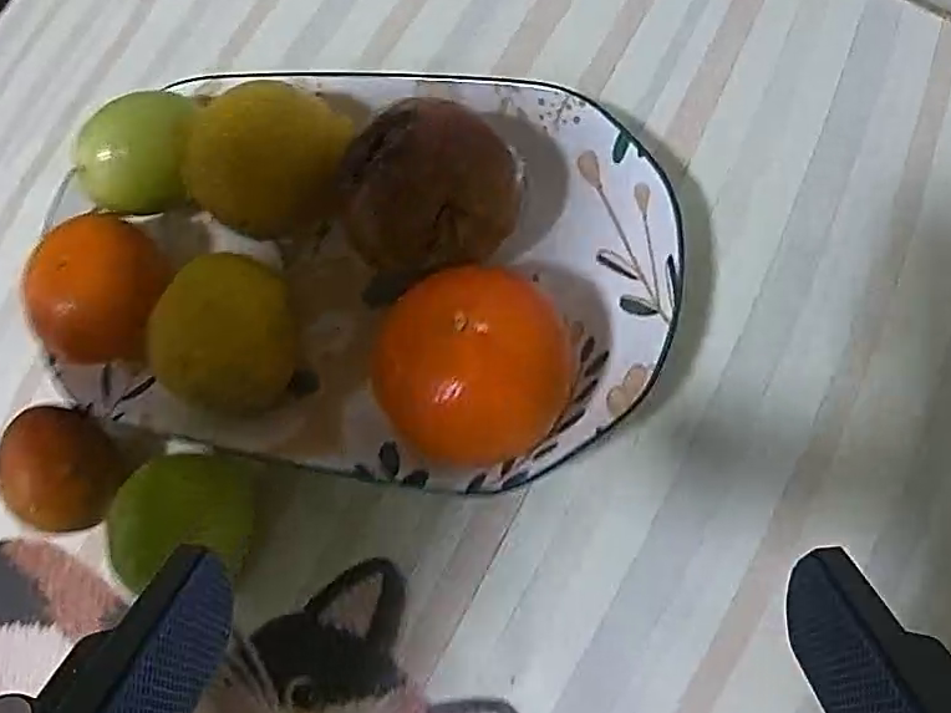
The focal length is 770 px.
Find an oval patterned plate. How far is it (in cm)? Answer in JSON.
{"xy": [598, 238], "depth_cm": 28.5}
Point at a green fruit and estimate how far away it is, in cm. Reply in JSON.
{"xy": [135, 137], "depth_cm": 27.4}
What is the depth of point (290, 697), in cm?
26.5
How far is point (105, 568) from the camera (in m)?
0.291
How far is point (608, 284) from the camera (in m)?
0.279
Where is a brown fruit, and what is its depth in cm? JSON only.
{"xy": [59, 468], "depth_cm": 26.1}
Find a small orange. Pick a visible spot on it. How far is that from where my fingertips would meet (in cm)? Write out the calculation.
Where the fingertips would meet: pixel (513, 559), depth ≈ 12.9 cm
Small orange: pixel (473, 367), depth ≈ 22.9 cm
Forward = object depth − fingertip depth = 22.9 − 12.9 = 10.0 cm
Right of the fingertips ≈ -1.1 cm
Down from the fingertips ≈ -3.0 cm
Distance = √(forward² + right² + down²) = √(10.0² + (-1.1)² + (-3.0)²) = 10.5 cm
